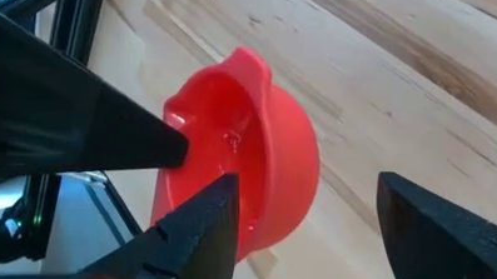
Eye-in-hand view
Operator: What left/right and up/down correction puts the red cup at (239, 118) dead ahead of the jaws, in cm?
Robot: 2 cm to the left; 1 cm up
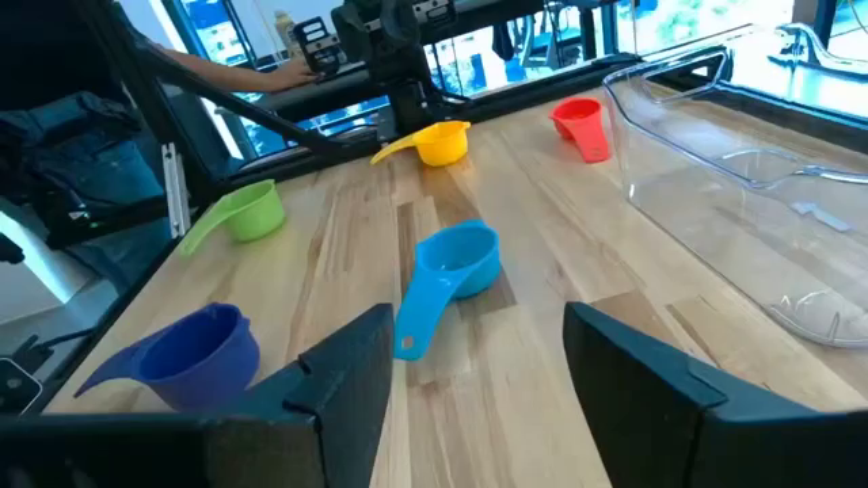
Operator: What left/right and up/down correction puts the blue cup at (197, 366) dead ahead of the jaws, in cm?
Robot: 17 cm to the left; 12 cm down
